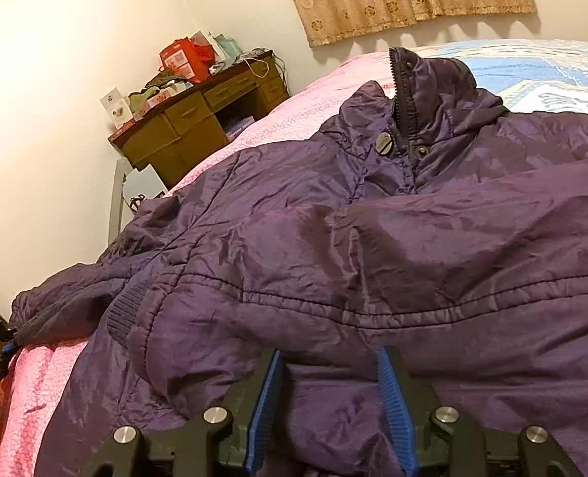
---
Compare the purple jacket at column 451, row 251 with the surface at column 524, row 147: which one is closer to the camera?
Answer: The purple jacket at column 451, row 251.
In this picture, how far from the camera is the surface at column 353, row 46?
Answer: 5.9ft.
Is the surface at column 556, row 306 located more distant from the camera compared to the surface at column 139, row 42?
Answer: No.
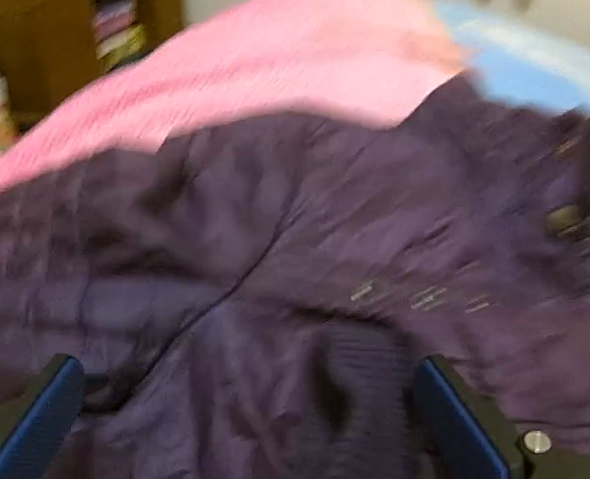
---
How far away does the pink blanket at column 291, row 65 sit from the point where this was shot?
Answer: 1.4ft.
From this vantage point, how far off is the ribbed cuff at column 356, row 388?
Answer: 0.5ft.
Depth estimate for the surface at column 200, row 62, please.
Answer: 1.4ft.
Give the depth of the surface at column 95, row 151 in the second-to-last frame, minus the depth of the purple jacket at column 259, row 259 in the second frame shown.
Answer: 4.6ft.
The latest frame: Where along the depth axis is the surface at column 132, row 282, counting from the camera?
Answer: 0.5ft.
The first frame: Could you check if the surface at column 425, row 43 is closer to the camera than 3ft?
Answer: No.
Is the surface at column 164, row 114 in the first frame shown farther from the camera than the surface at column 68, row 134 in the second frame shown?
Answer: Yes.
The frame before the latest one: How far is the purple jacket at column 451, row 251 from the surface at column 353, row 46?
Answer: 7.1ft.
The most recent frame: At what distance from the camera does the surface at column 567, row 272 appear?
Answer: 0.7ft.
